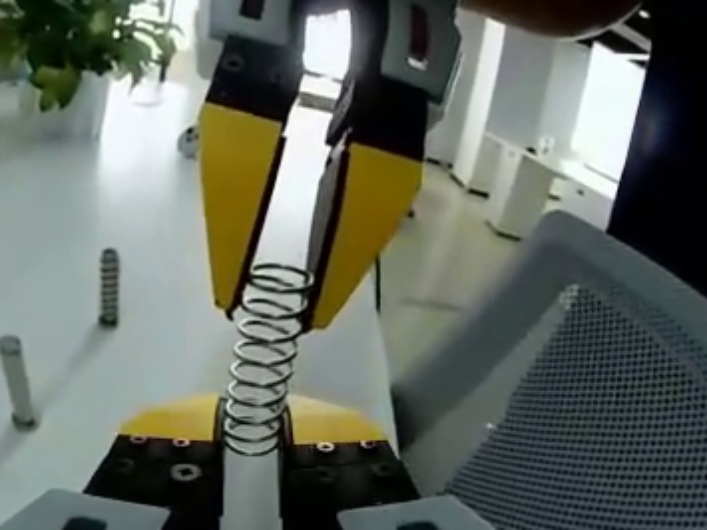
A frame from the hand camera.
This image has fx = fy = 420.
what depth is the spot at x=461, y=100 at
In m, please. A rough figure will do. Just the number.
5.04
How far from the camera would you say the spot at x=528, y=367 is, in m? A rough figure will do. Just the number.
0.24
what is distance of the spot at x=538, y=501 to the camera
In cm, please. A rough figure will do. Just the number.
18
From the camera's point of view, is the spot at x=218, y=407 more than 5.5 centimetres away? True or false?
True
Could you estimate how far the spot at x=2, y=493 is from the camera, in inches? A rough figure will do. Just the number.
5
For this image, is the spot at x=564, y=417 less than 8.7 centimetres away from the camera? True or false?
False
